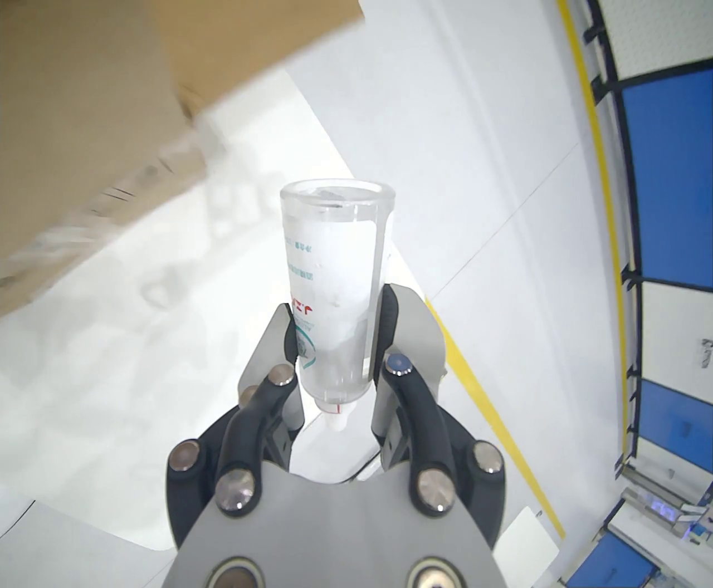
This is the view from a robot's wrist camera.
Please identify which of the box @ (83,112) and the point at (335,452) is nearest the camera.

the box @ (83,112)

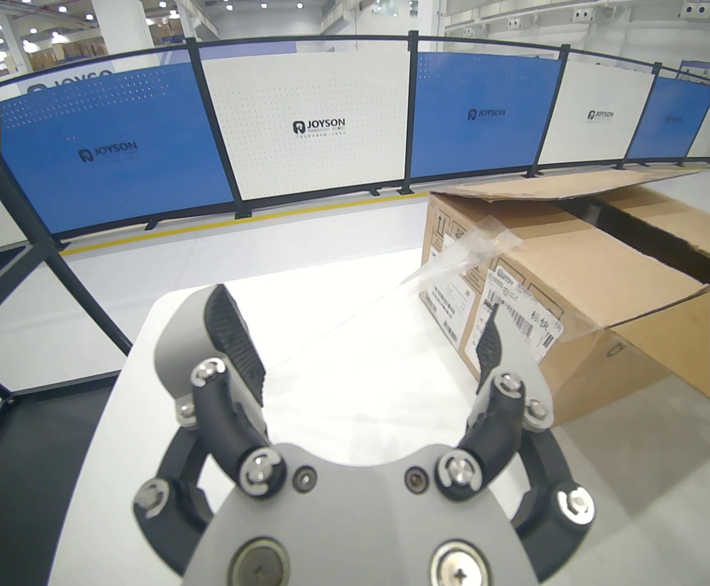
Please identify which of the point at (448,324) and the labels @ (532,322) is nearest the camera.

the labels @ (532,322)

